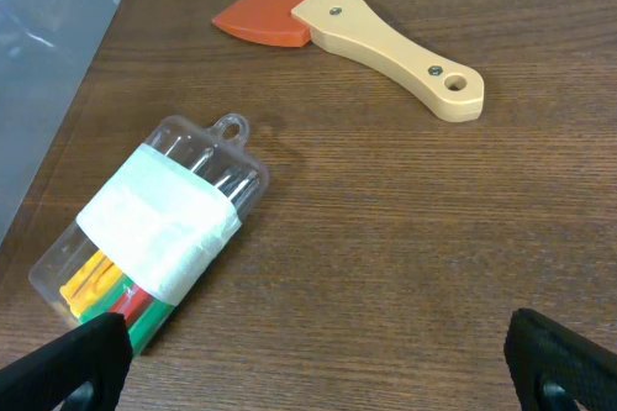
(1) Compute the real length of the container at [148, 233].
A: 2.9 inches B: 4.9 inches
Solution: B
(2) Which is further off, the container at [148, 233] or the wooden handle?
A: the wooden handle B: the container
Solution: A
